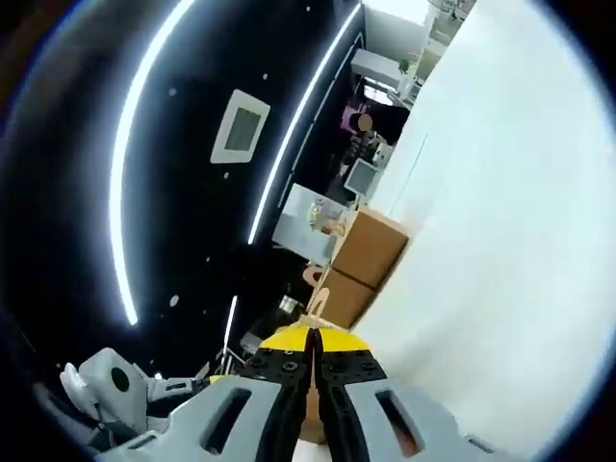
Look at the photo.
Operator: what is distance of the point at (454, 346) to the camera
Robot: 0.09 meters
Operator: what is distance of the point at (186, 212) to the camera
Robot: 2.15 meters
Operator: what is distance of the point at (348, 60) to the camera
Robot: 3.96 meters
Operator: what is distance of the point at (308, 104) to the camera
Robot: 3.91 meters
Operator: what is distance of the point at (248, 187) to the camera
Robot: 3.33 meters
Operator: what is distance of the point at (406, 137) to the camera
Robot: 0.65 meters
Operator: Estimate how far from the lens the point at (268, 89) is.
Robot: 2.31 meters
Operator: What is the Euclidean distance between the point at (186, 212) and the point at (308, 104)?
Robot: 3.48 meters
